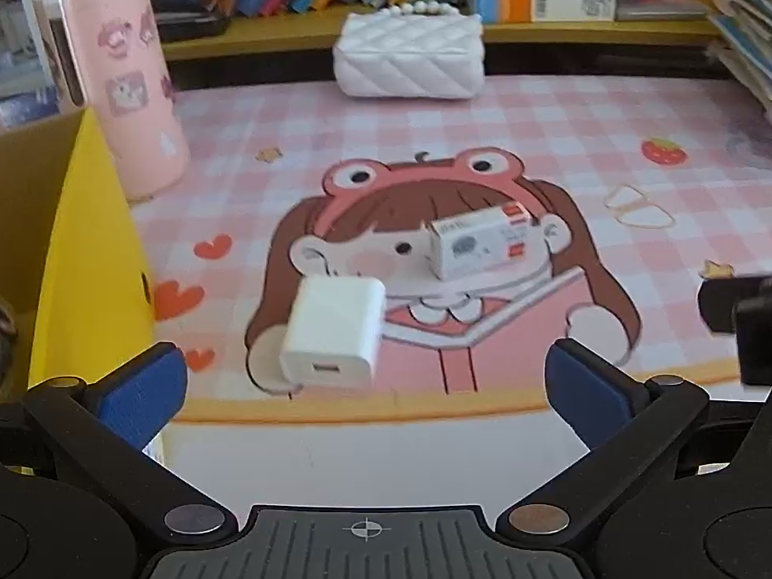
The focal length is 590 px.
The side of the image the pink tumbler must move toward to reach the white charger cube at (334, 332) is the right.
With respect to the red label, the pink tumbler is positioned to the left in the frame.
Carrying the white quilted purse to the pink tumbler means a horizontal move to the left in the frame.
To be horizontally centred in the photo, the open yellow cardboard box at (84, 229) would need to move right.
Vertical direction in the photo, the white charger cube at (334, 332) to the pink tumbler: up.
